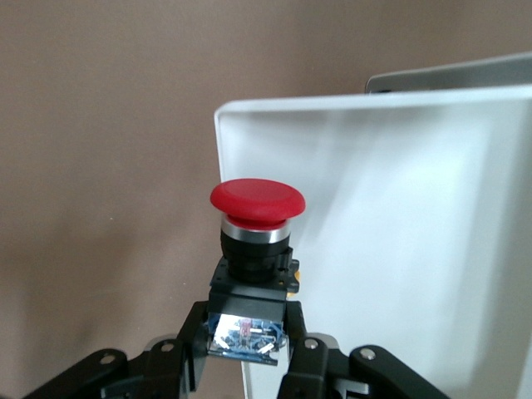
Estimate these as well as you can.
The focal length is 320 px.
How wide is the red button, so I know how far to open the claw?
About 3.7 centimetres.
